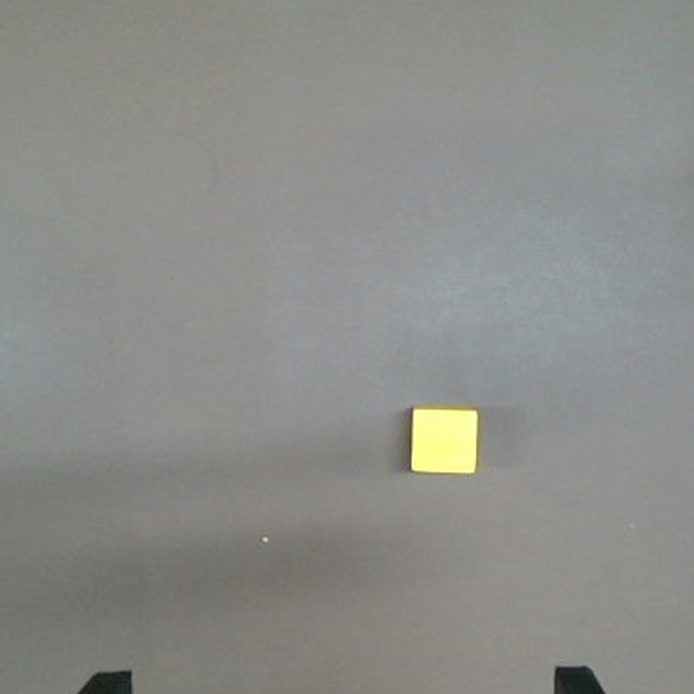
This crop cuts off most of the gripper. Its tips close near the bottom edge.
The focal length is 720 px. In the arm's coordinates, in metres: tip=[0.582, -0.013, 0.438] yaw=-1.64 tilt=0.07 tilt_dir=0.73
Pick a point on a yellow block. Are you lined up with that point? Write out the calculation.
Yellow block: at (443, 440)
Where the gripper would land: (399, 456)
Error right in the image ≈ 0.036 m
Error up in the image ≈ 0.019 m
Image right, in the arm's axes = (cos(yaw), sin(yaw)) = (cos(-1.64), sin(-1.64)) = (-0.069, -0.998)
Image up, in the arm's axes = (-sin(yaw), cos(yaw)) = (0.998, -0.069)
Move = error right × image right + error up × image up = 0.036 × (-0.069, -0.998) + 0.019 × (0.998, -0.069) = (0.016, -0.037) m
Target = tip + move = (0.582, -0.013) + (0.016, -0.037) = (0.598, -0.050) m
Distance to move = √(0.016² + (-0.037)²) = 0.040 m
Lined up (within 0.02 m)? 0.040 ≥ 0.02, so no
